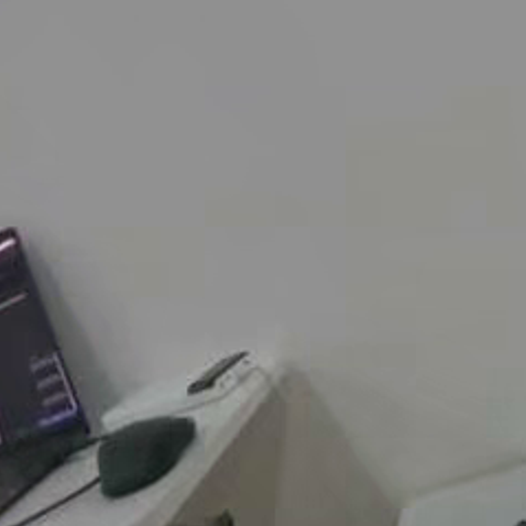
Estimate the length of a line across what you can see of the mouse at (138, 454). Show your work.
Real span ≈ 8.5 cm
Edges: (100, 473), (195, 426)
Span in pixels = √((195 − 100)² + (473 − 426)²) = 106 px
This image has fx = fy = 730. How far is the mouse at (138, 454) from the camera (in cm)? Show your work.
Distance = focal length × real span / span in pixels = 730 × 8.5 / 106 = 58.5 cm
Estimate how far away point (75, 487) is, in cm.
63.9
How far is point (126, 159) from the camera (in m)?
0.765
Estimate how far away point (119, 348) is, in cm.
83.8
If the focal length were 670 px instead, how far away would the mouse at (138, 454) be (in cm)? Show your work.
Distance = focal length × real span / span in pixels = 670 × 8.5 / 106 = 53.7 cm
